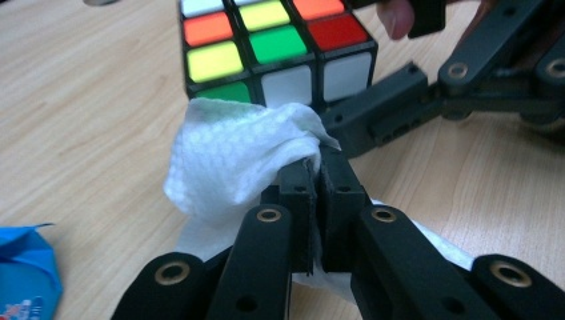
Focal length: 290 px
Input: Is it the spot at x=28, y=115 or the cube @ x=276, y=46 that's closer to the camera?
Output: the cube @ x=276, y=46
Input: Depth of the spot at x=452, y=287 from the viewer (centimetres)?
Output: approx. 4.9 cm
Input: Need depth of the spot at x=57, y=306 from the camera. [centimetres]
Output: approx. 14.4 cm
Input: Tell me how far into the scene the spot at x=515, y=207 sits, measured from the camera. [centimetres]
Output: approx. 16.7 cm
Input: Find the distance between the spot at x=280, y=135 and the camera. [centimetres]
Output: approx. 9.8 cm
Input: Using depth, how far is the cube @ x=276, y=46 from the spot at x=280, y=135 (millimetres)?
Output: approx. 50 mm
